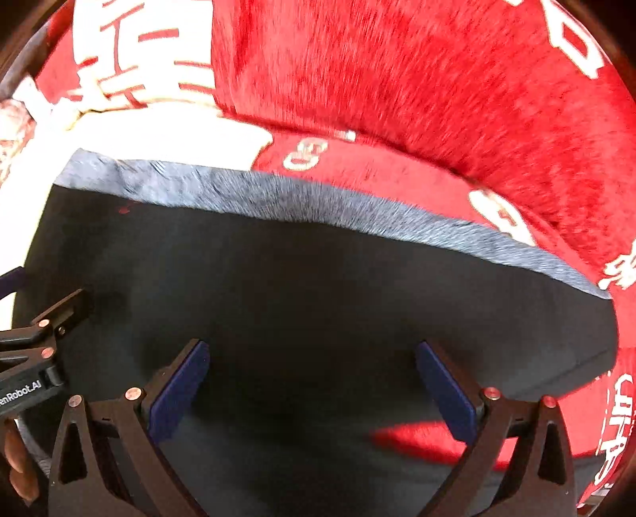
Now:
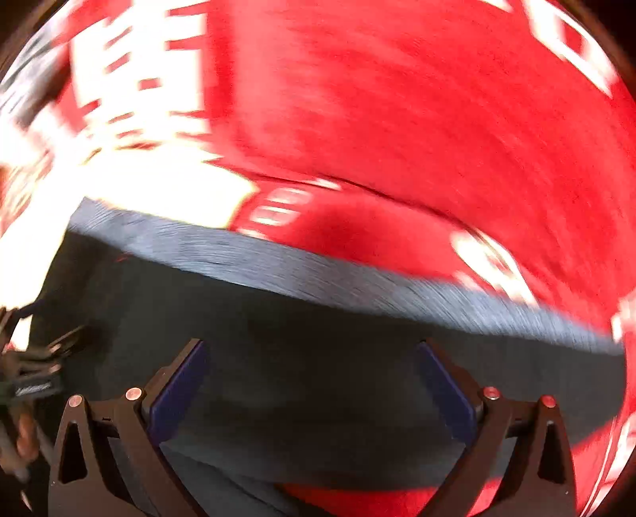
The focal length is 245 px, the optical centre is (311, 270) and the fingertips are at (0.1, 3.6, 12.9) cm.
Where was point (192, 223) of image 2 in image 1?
[213, 166]
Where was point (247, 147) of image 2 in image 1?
[265, 99]
